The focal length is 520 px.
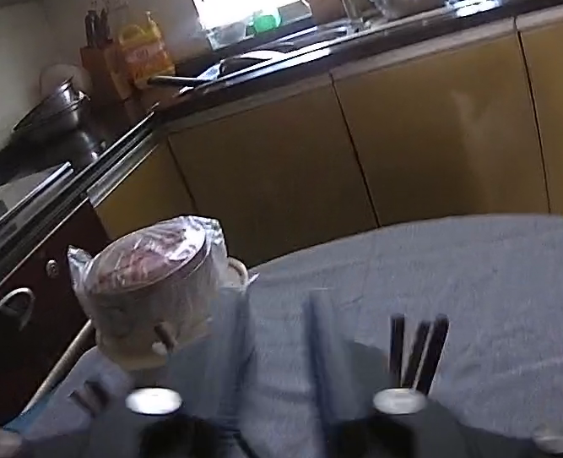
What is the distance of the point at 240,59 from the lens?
136.7 centimetres

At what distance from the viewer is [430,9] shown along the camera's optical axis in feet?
3.824

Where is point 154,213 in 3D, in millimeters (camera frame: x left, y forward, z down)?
(275, 1109, -31)

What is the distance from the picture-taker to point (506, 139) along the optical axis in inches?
42.69

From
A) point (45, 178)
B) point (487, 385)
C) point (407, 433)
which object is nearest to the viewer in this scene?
point (407, 433)

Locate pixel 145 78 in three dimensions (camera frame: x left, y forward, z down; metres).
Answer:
(0.458, 1.651, -0.500)

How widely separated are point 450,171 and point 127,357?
2.899ft

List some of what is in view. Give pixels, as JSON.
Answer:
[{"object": "chopsticks", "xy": [417, 351]}]

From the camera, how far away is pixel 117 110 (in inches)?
58.51

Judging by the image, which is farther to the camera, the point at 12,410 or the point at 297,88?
the point at 297,88

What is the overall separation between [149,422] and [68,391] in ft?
1.999

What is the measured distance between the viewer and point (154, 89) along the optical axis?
1.592 m

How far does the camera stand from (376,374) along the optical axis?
0.092 metres

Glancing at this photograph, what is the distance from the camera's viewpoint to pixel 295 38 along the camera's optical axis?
1418 mm

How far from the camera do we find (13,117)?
1.450m

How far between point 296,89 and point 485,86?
0.419 metres

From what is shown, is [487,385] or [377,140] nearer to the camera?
[487,385]

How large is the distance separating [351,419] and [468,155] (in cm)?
113.6
